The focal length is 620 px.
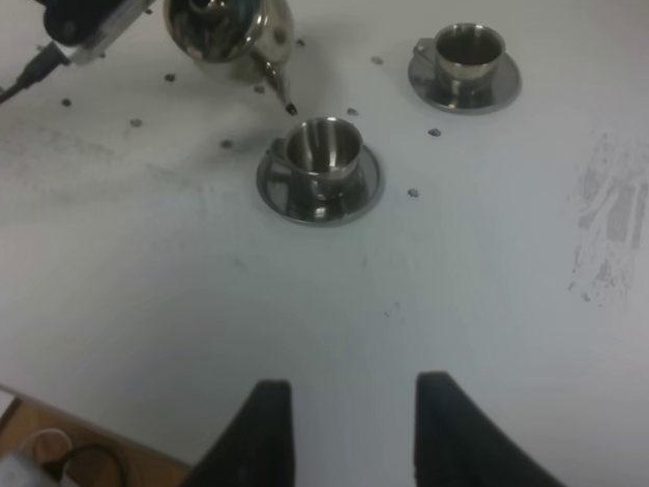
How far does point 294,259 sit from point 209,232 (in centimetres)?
6.7

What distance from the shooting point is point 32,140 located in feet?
1.700

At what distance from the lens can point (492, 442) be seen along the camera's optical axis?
0.295 ft

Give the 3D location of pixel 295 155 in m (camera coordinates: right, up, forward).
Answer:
(-0.021, 0.064, 0.453)

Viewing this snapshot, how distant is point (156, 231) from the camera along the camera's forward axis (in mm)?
455

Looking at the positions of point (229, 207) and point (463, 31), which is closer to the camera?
point (229, 207)

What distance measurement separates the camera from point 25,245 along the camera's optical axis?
1.480 feet

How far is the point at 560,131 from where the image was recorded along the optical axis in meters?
0.508

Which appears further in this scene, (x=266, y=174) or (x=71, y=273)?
(x=266, y=174)

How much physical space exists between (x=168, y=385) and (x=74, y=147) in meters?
0.237

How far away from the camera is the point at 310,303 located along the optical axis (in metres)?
0.414

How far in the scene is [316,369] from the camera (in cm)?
38.4

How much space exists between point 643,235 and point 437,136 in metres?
0.168

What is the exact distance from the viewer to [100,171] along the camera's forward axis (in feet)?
1.621

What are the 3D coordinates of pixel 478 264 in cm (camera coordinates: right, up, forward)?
(10.6, -1.5, 42.9)

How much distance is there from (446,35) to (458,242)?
0.191 meters

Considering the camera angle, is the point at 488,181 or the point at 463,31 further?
the point at 463,31
